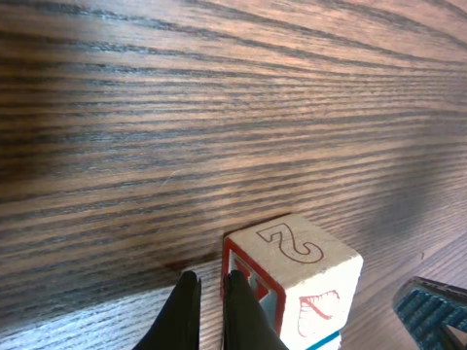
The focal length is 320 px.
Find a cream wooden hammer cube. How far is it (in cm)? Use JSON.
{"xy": [300, 266], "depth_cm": 8.8}
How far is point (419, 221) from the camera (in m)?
0.177
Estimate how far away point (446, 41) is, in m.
0.126
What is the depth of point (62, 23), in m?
0.060
